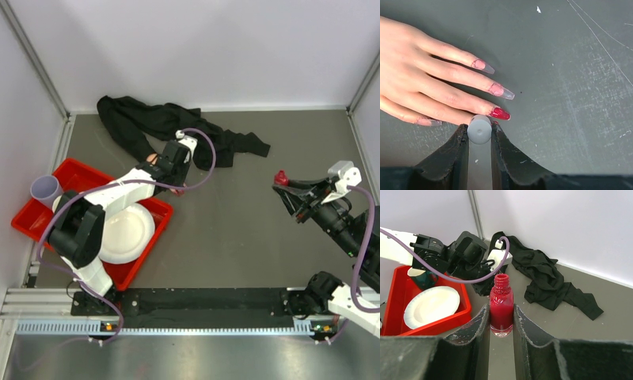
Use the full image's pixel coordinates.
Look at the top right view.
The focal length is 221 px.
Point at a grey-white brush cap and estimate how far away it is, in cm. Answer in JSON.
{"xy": [479, 128], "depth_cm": 12.4}
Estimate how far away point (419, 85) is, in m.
0.191
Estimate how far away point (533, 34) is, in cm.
20.4
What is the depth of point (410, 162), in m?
0.243
